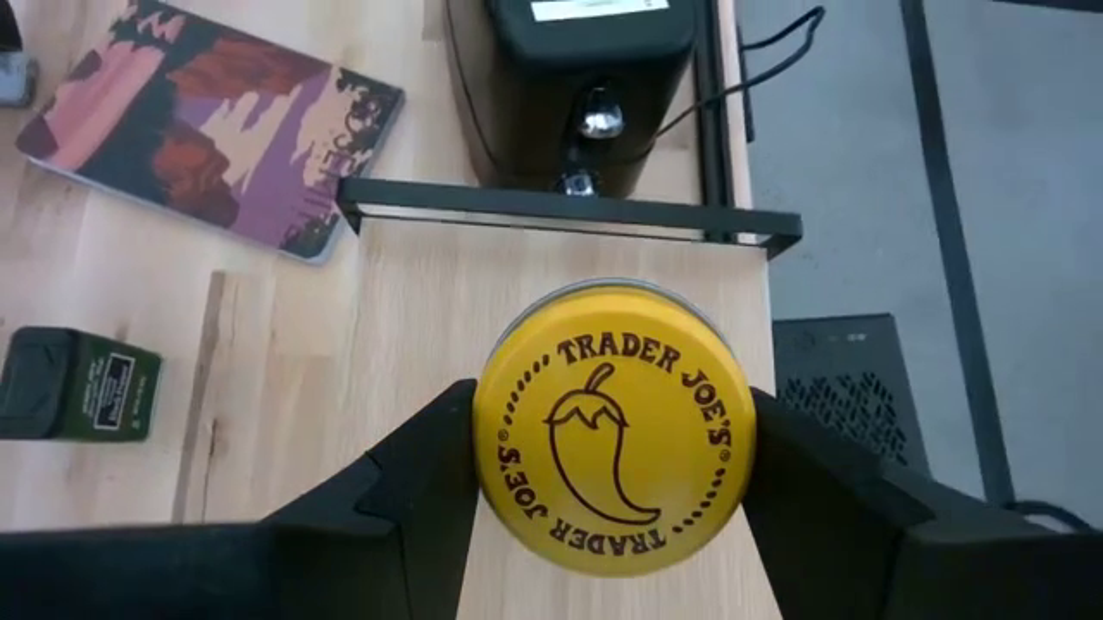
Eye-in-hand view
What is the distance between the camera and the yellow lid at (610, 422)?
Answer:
About 0.087 meters from the camera.
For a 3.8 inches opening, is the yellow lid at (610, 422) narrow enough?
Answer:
yes
